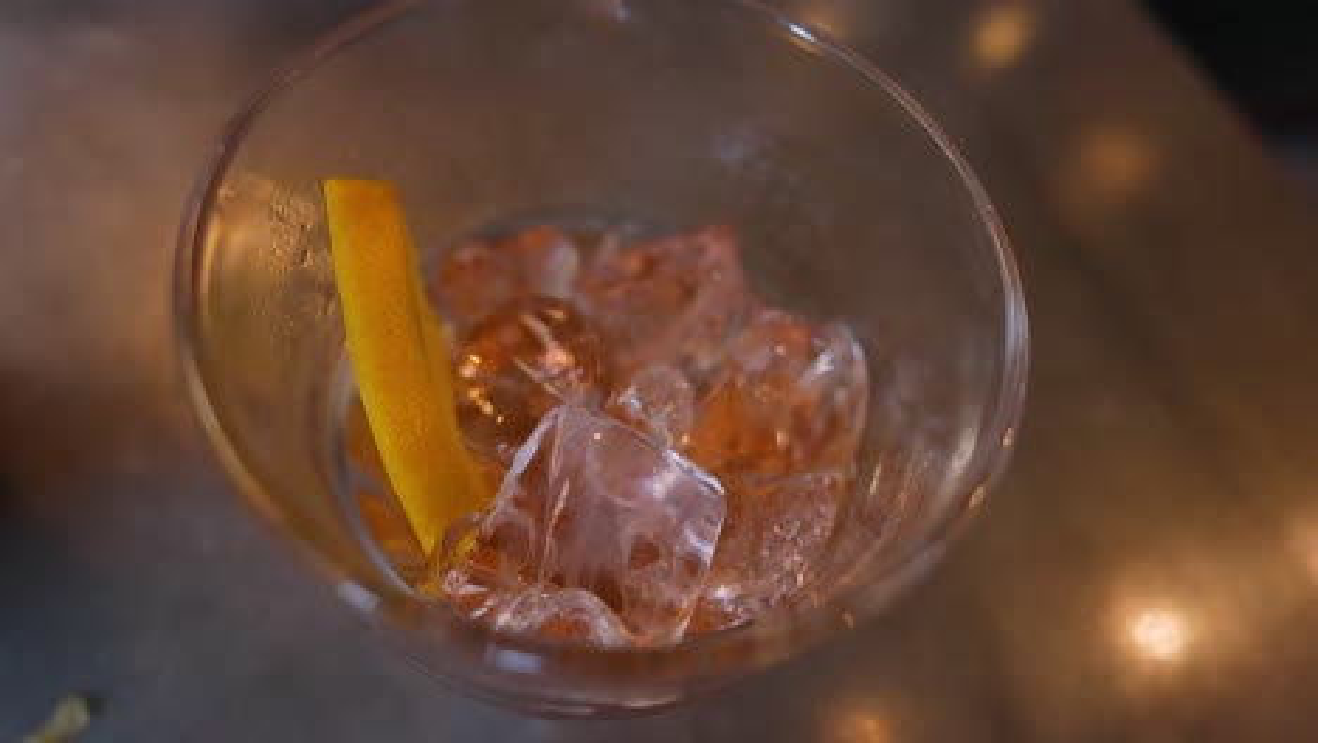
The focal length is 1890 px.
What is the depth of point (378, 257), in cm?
20.9
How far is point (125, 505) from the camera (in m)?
0.234
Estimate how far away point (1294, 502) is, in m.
0.255
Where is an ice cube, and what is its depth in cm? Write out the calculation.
Pixel: (598, 527)
Edge pixels: (482, 524), (719, 527)
Span in the image = sqrt((719 - 482)**2 + (527 - 524)**2) = 237 px
True span ~ 2.6 cm
Depth = focal length * true span / span in the image = 1890 * 2.6 / 237 = 20.7 cm
